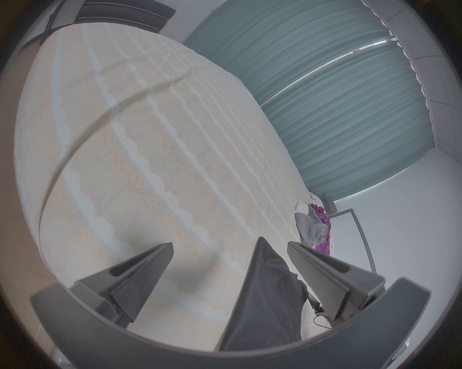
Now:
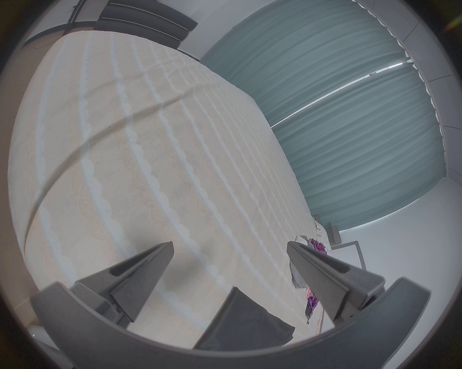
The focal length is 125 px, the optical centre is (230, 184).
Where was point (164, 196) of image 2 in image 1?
[192, 155]
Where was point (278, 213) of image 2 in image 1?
[280, 179]
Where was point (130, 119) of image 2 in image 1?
[149, 92]
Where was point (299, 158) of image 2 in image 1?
[289, 135]
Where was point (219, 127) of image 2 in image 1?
[220, 103]
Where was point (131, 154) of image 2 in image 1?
[157, 119]
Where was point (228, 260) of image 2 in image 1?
[251, 212]
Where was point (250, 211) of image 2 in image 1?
[258, 174]
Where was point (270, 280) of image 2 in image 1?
[284, 236]
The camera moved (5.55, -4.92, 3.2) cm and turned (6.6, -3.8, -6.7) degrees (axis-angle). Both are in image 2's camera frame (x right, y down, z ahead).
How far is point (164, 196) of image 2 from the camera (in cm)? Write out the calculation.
Same point in image 1: (192, 155)
Lens distortion: too large to triangulate
Depth ≈ 17.5 cm
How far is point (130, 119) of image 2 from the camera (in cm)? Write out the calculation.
Same point in image 1: (149, 92)
Lens distortion: too large to triangulate
Depth ≈ 15.9 cm
